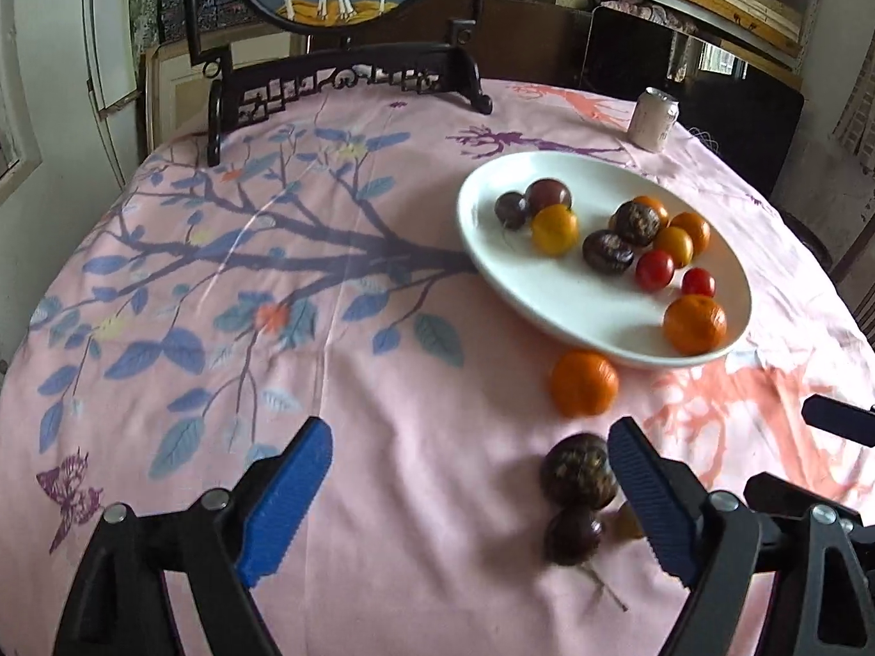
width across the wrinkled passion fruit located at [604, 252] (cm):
3.9
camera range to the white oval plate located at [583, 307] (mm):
266
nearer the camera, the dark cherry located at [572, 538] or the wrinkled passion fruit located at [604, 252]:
dark cherry
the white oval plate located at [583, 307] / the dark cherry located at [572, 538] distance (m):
0.159
